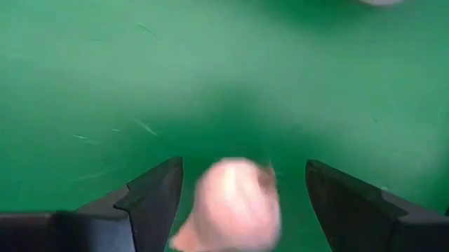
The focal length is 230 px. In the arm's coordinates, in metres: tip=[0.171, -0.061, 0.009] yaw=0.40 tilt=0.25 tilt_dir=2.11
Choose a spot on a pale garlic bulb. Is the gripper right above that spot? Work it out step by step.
Pale garlic bulb: pixel (235, 209)
Spot straight below the gripper: (245, 157)
Gap right in the image: about -0.006 m
Gap up in the image: about -0.016 m
Image right, in the arm's axes = (cos(yaw), sin(yaw)) = (cos(0.40), sin(0.40)) = (0.921, 0.389)
Image up, in the arm's axes = (-sin(yaw), cos(yaw)) = (-0.389, 0.921)
Move = gap right * image right + gap up * image up = -0.006 * (0.921, 0.389) + (-0.016) * (-0.389, 0.921) = (0.001, -0.017) m
Goal = tip + move = (0.171, -0.061) + (0.001, -0.017) = (0.172, -0.078) m
Distance to move = sqrt(0.001^2 + (-0.017)^2) = 0.017 m
Lined up (within 0.02 m)? 0.017 < 0.02, so yes
